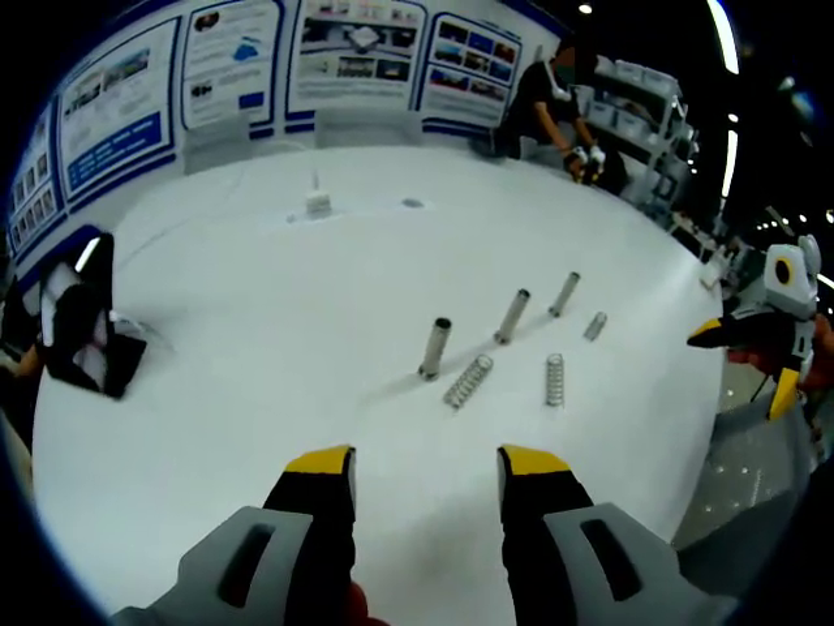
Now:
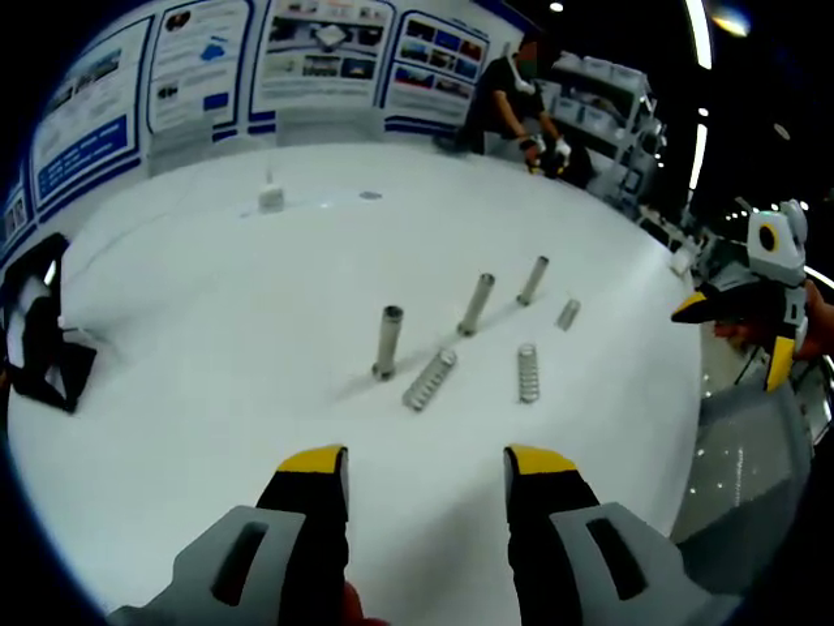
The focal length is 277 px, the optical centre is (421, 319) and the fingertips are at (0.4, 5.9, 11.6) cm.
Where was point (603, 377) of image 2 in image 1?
[624, 388]
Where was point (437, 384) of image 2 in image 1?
[475, 385]
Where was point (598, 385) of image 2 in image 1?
[618, 395]
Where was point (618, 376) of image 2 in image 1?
[638, 387]
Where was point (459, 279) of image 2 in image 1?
[497, 290]
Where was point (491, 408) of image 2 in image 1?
[520, 410]
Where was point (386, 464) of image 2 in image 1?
[425, 455]
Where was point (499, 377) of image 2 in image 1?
[529, 382]
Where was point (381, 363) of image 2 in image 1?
[427, 365]
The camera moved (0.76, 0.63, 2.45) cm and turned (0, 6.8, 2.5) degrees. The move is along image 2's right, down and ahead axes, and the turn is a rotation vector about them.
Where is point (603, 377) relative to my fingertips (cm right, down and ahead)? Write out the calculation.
Match in image 1: (624, 388)
Lens distortion: too large to triangulate
Depth by eye ≈ 23.0 cm
Right of the camera ≈ 18.3 cm
Down from the camera ≈ 5.8 cm
Offset = (right, down, depth) - fingertips = (18.3, 5.8, 23.0) - (0.4, 5.9, 11.6) = (17.9, -0.1, 11.4) cm
Between the fingers? no
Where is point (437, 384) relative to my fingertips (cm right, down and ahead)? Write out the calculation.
Match in image 1: (475, 385)
Lens distortion: small
With the camera's turn undone = (475, 385) rotated by (0, -6.8, -2.5) degrees = (444, 382)
Parallax in x = 444 - 437 = 7 px, too small to triangulate
Depth by eye ≈ 18.9 cm
Right of the camera = (x - centre x) · depth / focal length = (437 - 421) · 18.9 / 277 = 1.1 cm
Down from the camera = (y - centre y) · depth / focal length = (384 - 319) · 18.9 / 277 = 4.4 cm
Offset = (right, down, depth) - fingertips = (1.1, 4.4, 18.9) - (0.4, 5.9, 11.6) = (0.7, -1.5, 7.3) cm
Between the fingers? no
